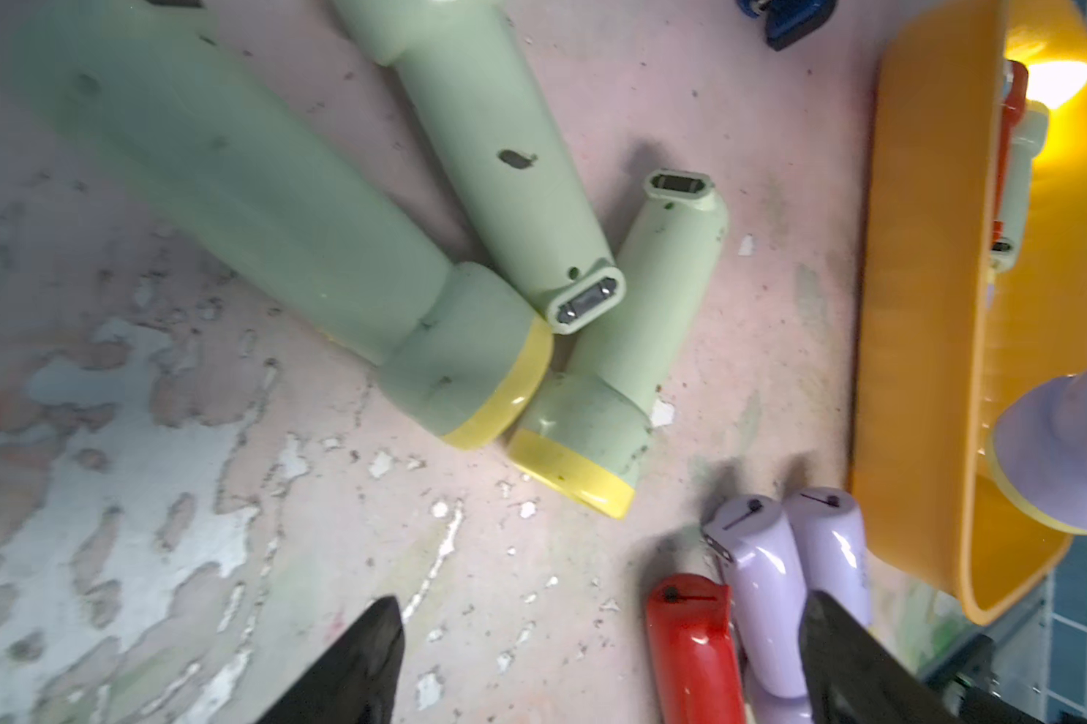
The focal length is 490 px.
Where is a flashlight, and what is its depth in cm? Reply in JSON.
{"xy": [121, 69], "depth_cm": 9.2}
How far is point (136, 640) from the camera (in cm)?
12.4
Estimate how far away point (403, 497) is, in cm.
16.0
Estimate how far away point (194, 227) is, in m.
0.104
